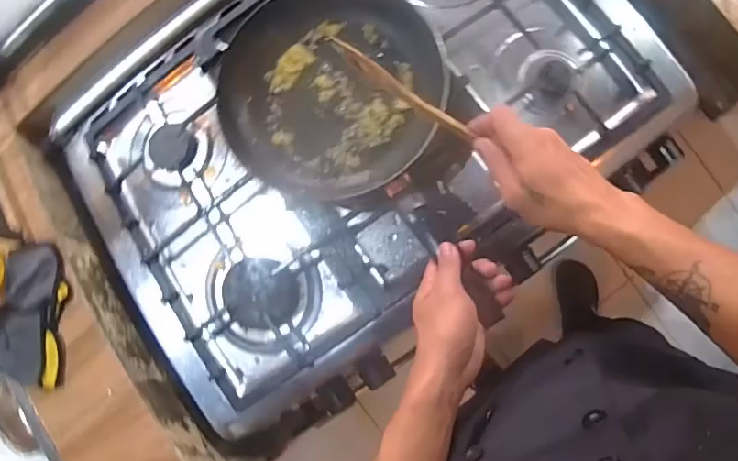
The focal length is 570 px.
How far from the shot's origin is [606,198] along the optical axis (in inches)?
18.25

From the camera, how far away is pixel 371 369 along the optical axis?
29.63 inches

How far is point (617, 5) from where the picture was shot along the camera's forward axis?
26.33 inches

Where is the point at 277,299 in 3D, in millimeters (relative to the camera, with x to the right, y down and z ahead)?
(-117, 87, 712)

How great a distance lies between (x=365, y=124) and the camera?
0.673 meters

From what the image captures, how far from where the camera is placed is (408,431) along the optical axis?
473 mm

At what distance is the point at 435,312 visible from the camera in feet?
1.688

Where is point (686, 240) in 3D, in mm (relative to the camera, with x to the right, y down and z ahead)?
(259, 10, 411)

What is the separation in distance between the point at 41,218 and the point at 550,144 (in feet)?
2.252

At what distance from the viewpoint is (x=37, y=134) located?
2.532 ft

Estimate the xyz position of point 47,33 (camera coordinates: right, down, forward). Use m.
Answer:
(-0.506, -0.295, 0.734)

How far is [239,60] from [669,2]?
63.3 centimetres

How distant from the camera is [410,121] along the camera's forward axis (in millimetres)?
675

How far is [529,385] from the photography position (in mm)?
482
